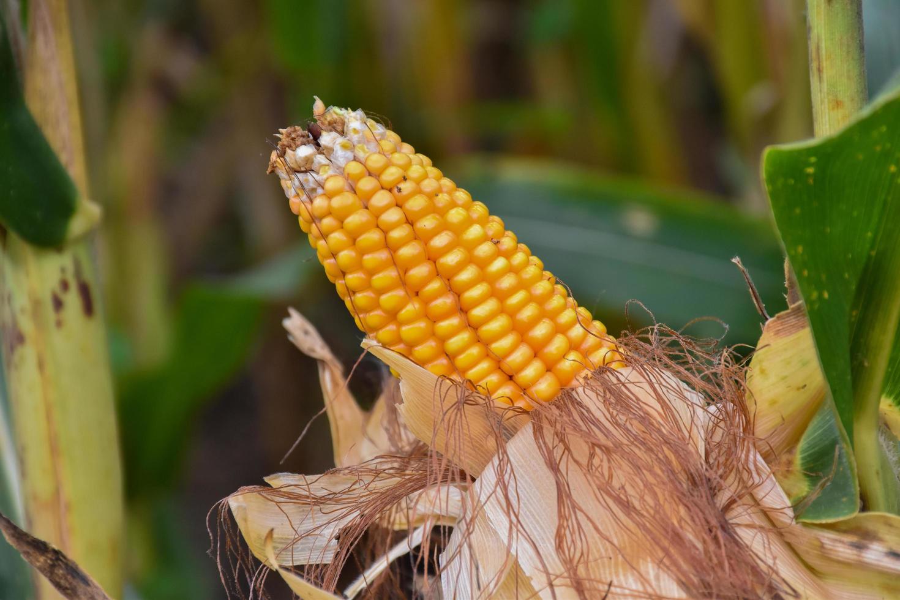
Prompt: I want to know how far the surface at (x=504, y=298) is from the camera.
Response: 0.373 metres.

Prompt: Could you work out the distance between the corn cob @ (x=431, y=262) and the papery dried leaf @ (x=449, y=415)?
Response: 0.046 metres.

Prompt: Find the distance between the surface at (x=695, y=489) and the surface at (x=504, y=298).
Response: 0.081 metres.

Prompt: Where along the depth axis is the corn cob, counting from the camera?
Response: 0.369 metres.

